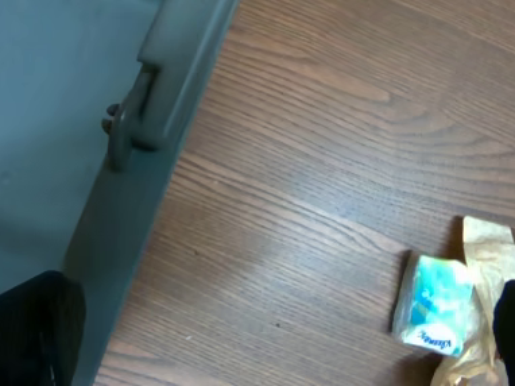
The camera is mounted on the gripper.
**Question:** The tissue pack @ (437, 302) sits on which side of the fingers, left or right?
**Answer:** Right

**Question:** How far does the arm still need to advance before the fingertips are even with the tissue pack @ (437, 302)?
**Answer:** Roughly 18.9 centimeters

